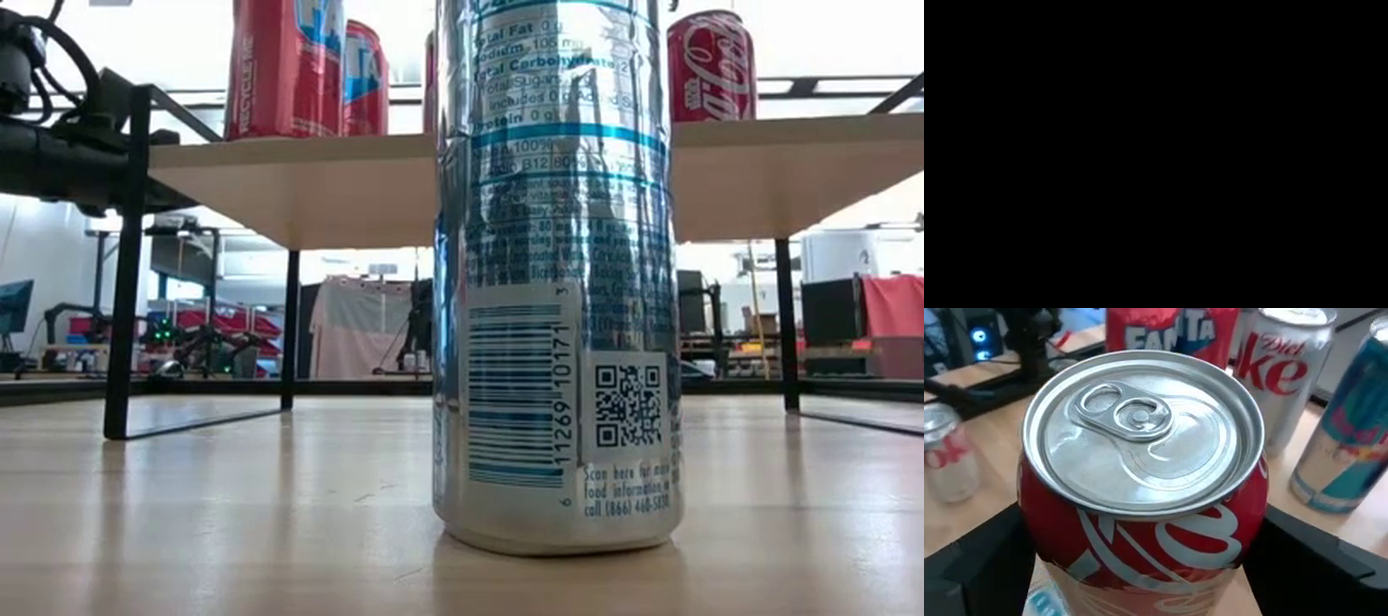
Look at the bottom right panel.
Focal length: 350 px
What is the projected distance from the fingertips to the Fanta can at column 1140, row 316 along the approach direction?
0.205 m

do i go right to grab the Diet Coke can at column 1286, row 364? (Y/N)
Y

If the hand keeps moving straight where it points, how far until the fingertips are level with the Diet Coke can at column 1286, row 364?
0.163 m

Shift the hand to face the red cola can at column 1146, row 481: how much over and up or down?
left by 0.004 m / up by 0.025 m

